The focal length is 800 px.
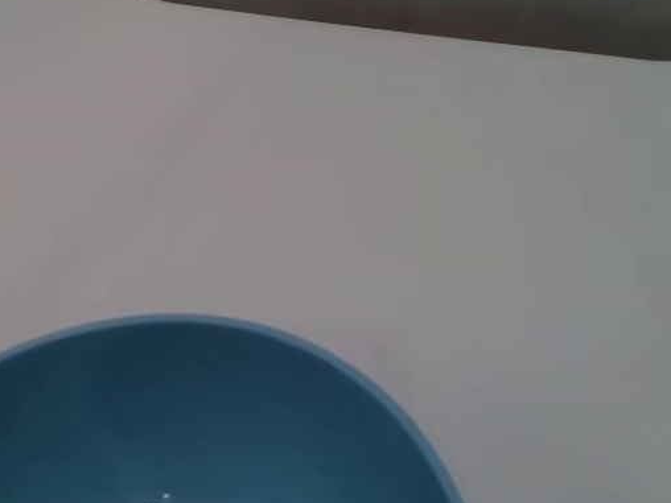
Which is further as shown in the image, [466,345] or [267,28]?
[267,28]

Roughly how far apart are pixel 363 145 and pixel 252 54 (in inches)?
4.50

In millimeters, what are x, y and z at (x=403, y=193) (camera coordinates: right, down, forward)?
(31, -27, 368)

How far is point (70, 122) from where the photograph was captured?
0.428 m

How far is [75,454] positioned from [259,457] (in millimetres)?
54

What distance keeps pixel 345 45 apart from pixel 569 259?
0.208 metres

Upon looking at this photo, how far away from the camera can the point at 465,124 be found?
1.328 ft

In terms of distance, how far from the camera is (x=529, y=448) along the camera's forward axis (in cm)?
26.6

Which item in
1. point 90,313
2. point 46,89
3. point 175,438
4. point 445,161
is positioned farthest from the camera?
point 46,89

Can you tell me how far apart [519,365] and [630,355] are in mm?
41

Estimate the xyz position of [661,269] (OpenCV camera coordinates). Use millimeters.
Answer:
(131, 7, 324)

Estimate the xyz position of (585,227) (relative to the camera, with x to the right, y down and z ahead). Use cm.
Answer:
(10.8, -1.0, 34.5)

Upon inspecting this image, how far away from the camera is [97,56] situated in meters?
0.480

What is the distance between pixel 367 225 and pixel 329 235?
0.018 m

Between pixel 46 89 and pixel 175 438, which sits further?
pixel 46 89

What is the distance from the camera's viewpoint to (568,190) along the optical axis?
1.191ft

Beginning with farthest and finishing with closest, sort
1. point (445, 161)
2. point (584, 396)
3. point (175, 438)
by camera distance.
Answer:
point (445, 161) → point (584, 396) → point (175, 438)

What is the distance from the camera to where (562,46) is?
472mm

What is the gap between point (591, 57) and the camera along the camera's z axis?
436 millimetres

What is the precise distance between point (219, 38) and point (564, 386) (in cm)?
30.8

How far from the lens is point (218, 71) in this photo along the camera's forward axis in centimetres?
45.9

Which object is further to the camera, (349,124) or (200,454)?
(349,124)

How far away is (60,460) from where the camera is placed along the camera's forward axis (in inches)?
9.39
